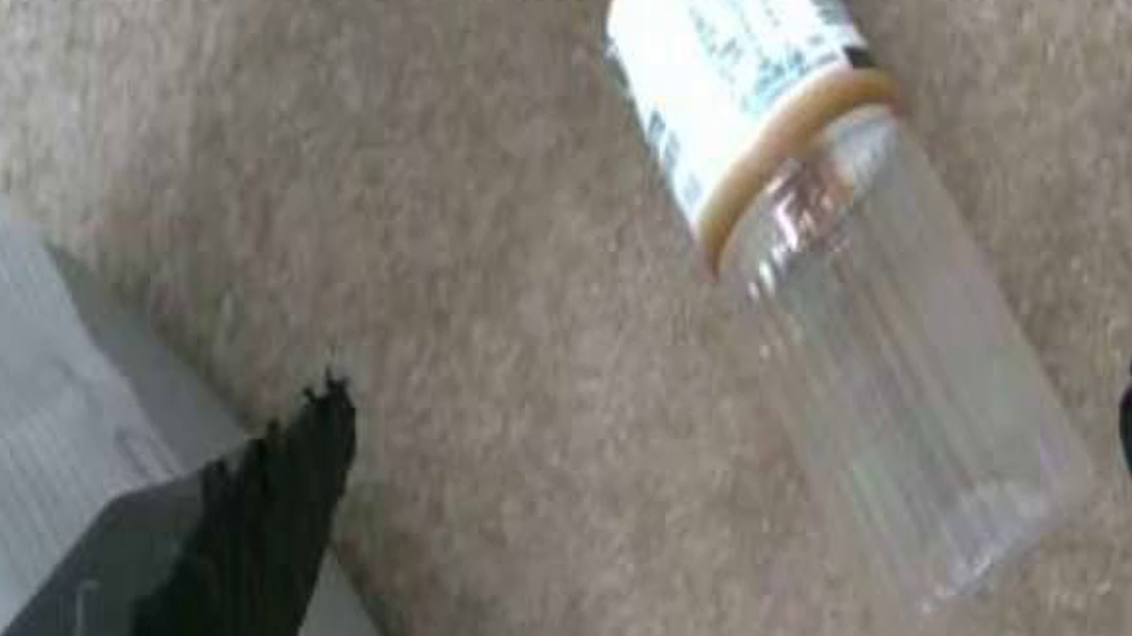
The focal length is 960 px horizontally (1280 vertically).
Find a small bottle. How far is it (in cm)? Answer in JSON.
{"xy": [922, 410], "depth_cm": 22.0}
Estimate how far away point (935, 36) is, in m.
0.24
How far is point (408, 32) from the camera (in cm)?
30.9
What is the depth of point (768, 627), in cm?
26.0
